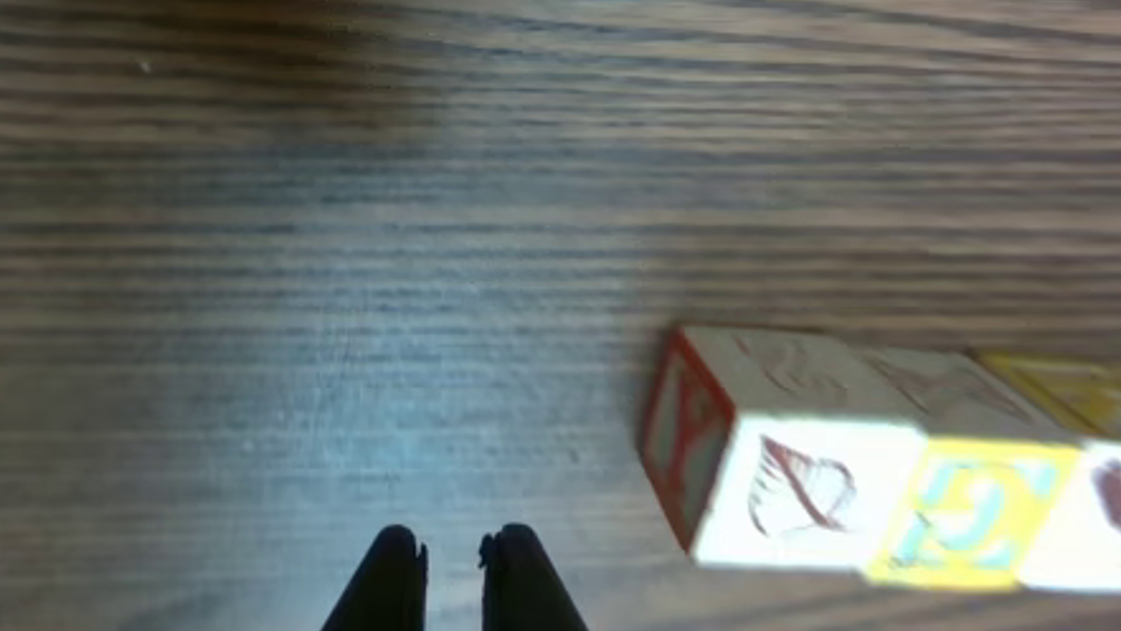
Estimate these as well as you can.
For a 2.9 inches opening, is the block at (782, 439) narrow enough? Yes
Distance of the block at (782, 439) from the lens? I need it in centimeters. 12.2 centimeters, roughly.
